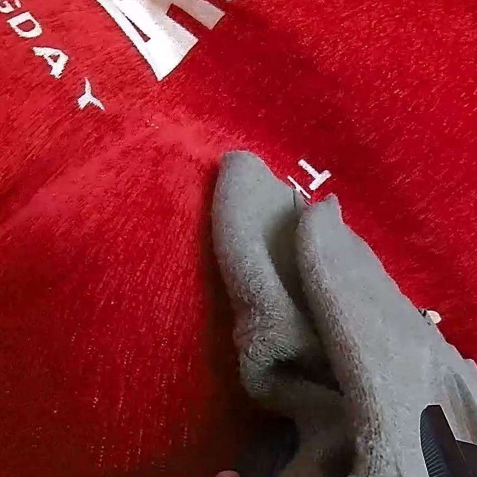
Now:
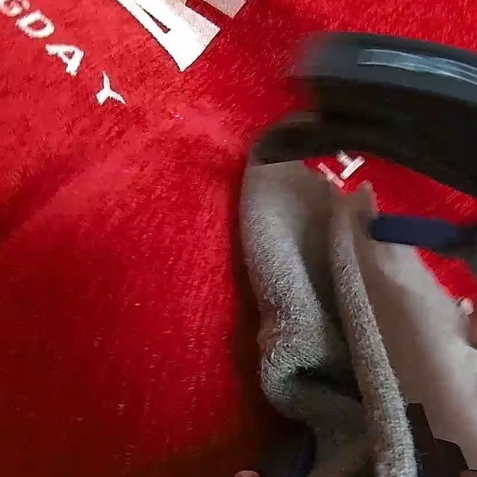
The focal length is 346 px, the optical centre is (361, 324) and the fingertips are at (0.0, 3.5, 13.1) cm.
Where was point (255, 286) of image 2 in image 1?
[229, 285]
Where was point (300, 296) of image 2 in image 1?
[272, 293]
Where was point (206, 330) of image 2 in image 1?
[178, 330]
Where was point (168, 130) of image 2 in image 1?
[144, 138]
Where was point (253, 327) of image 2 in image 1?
[227, 326]
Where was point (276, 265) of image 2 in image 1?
[248, 265]
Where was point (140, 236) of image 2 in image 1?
[116, 238]
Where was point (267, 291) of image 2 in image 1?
[241, 290]
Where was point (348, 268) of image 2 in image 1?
[317, 268]
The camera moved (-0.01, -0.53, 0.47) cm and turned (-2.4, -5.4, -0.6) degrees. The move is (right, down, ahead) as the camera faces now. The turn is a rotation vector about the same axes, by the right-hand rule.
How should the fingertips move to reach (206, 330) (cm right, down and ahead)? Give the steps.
Match in image 1: (178, 330)
Lens distortion: noticeable, but triangulation still works here
Corrected for the turn = (178, 330) rotated by (2.4, 5.4, 0.6) degrees = (218, 314)
Disparity in y = 314 − 330 = -16 px
Pixels from centre = 314 − 324 = -10 px
Depth = (focal length × move down − pixels from centre × move ahead) / disparity = (346 × (-0.53) − (-10) × 0.47) / (-16) = (-183.38 − (-4.7)) / (-16) = -178.68 / (-16) = 11.2 cm
Right of the camera ≈ -5.3 cm
Down from the camera ≈ 0.2 cm
From the fingertips = (right, down, depth) − fingertips = (-5.3, 0.2, 11.2) − (0.0, 3.5, 13.1) = (-5.3, -3.3, -1.9) cm
Would closing now pinch that exact spot? no
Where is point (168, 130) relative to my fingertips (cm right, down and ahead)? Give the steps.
Match in image 1: (144, 138)
Lens distortion: too large to triangulate
Estimated depth ≈ 17.6 cm
Right of the camera ≈ -12.7 cm
Down from the camera ≈ -12.8 cm
From the fingertips = (right, down, depth) − fingertips = (-12.7, -12.8, 17.6) − (0.0, 3.5, 13.1) = (-12.7, -16.3, 4.5) cm
Would closing now pinch that exact spot? no
